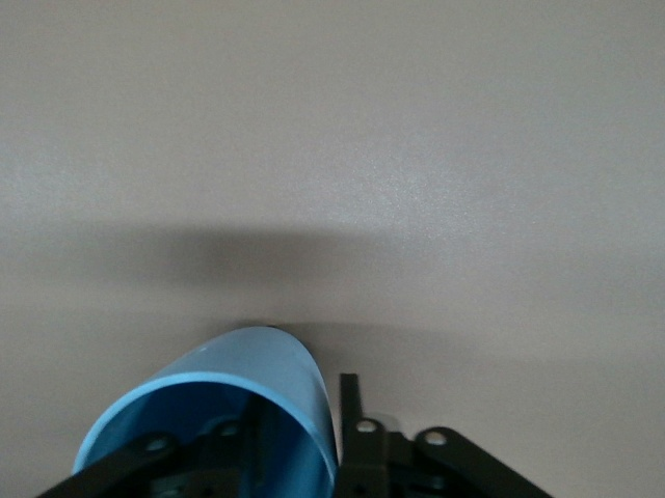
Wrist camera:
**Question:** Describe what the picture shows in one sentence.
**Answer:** A black gripper has one finger inside a light blue cup and the other outside it, above a plain greyish surface.

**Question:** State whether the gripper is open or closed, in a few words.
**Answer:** Mostly closed

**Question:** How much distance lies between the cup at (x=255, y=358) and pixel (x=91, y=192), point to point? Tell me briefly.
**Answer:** As the crow flies, the cup at (x=255, y=358) to pixel (x=91, y=192) is 140 millimeters.

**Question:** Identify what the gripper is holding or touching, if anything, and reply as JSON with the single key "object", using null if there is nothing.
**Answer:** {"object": "blue cup"}

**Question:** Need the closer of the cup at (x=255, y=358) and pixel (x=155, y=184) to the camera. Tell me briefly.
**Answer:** Of the cup at (x=255, y=358) and pixel (x=155, y=184), the camera is closer to the cup at (x=255, y=358).

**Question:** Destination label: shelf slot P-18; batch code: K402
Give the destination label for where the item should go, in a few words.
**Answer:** Shelf slot P-18

